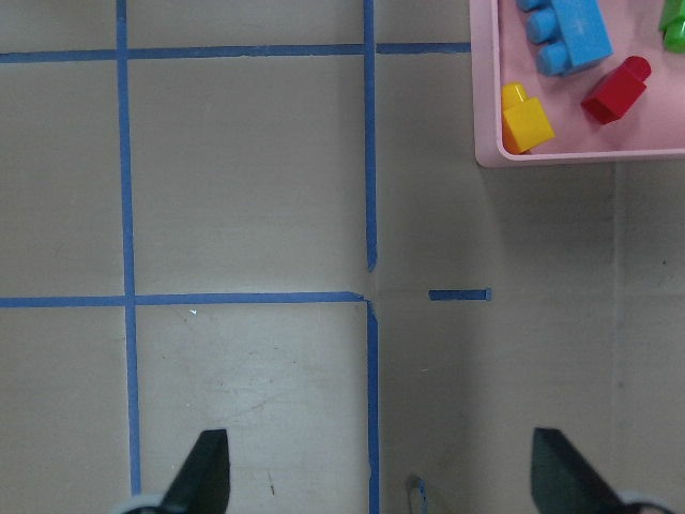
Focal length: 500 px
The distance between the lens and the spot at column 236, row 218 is 48.9 cm.
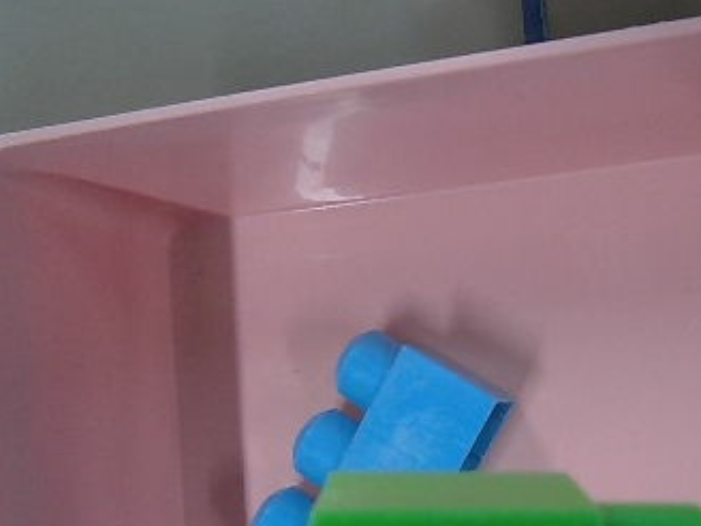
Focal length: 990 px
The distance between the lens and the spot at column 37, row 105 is 43.8 cm.
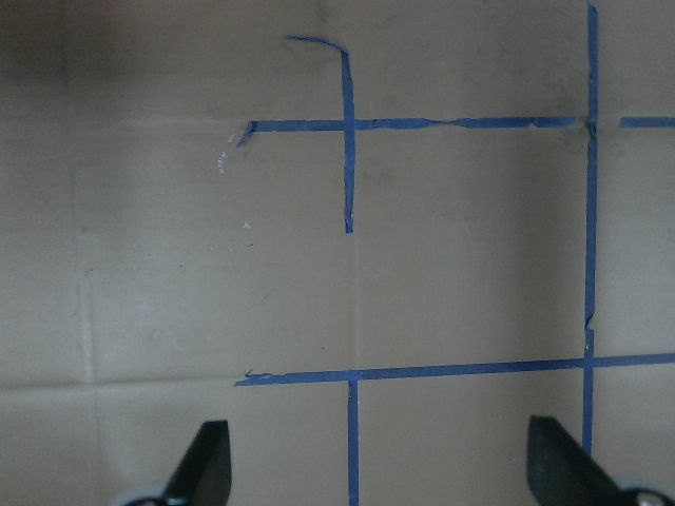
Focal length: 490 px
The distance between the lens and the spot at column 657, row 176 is 48.7 cm.
